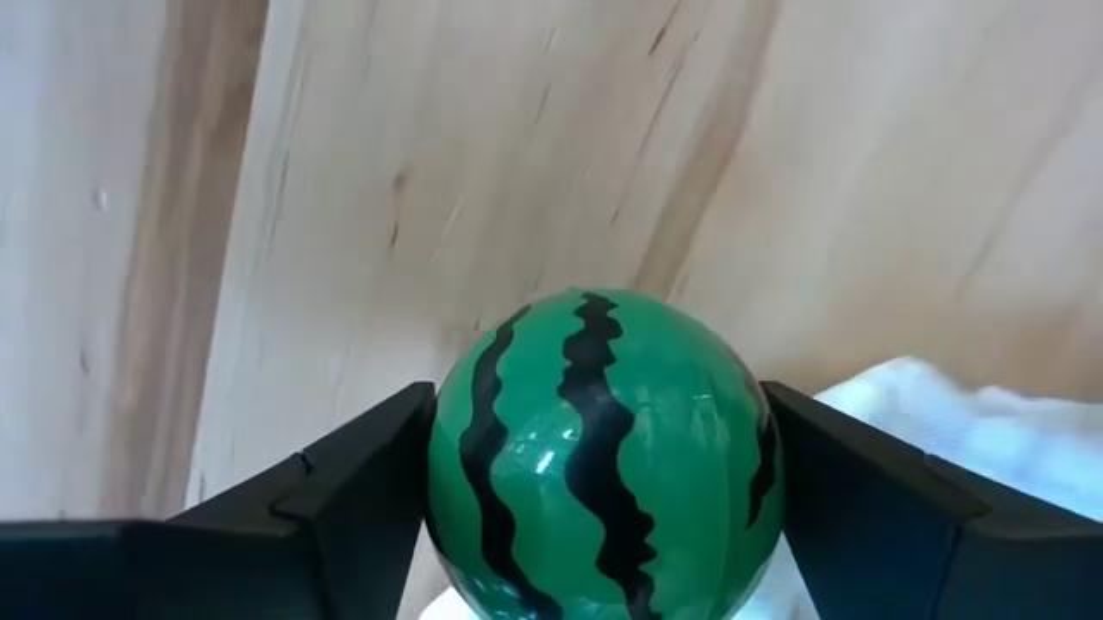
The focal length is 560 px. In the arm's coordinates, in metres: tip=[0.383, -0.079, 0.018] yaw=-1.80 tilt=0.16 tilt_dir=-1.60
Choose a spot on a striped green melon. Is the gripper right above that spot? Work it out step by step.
Striped green melon: at (595, 452)
Spot straight below the gripper: (607, 412)
Error right in the image ≈ -0.009 m
Error up in the image ≈ 0.013 m, after correcting for the viewing angle (in raw pixels, the point is below the landing spot)
Image right, in the arm's axes = (cos(yaw), sin(yaw)) = (cos(-1.80), sin(-1.80)) = (-0.227, -0.974)
Image up, in the arm's axes = (-sin(yaw), cos(yaw)) = (0.974, -0.227)
Move = error right × image right + error up × image up = -0.009 × (-0.227, -0.974) + 0.013 × (0.974, -0.227) = (0.015, 0.006) m
New position = tip + move = (0.383, -0.079) + (0.015, 0.006) = (0.398, -0.073) m
Length of the move = √(0.015² + 0.006²) = 0.016 m
Lined up (within 0.02 m)? 0.016 < 0.02, so yes
